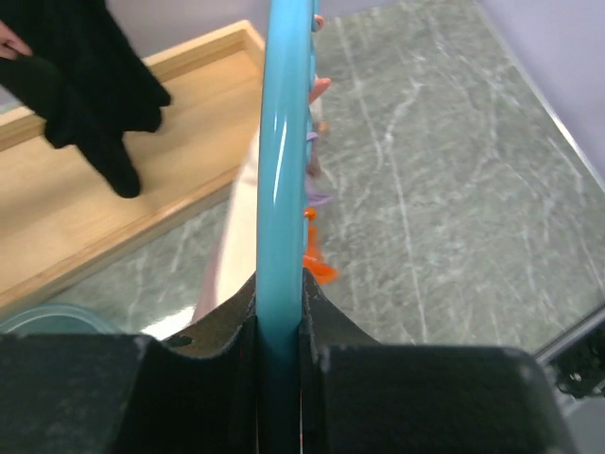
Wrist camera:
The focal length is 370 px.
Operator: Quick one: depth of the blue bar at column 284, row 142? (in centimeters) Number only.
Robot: 9.1
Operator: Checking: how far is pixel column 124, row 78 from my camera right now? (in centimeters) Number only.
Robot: 41.1
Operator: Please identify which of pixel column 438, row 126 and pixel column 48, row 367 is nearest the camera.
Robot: pixel column 48, row 367
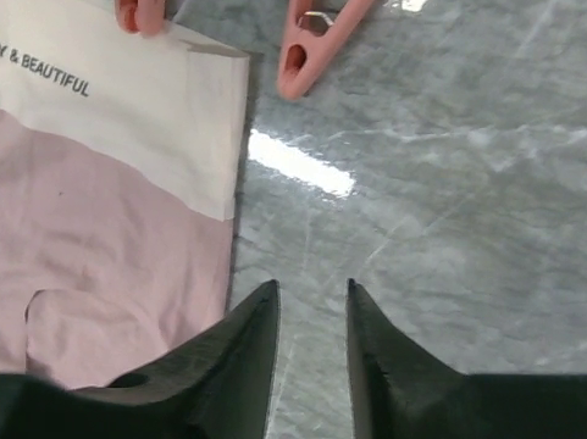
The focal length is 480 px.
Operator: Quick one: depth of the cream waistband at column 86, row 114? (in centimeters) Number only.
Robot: 26.1
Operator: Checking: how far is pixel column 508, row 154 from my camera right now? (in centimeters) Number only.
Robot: 18.2
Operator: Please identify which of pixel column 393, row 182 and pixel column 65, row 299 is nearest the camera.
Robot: pixel column 393, row 182
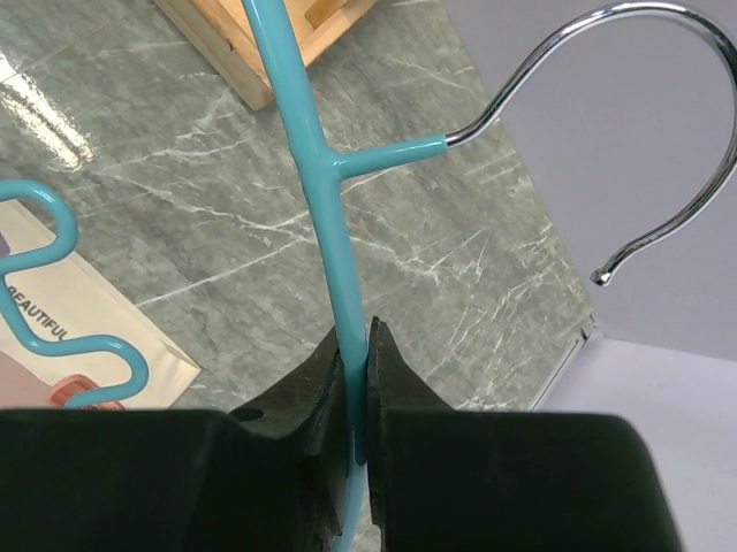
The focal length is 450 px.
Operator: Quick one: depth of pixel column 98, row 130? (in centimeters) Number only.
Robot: 32.9
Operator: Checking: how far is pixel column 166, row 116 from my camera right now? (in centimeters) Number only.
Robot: 35.3
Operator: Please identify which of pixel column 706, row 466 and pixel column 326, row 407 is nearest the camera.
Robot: pixel column 326, row 407
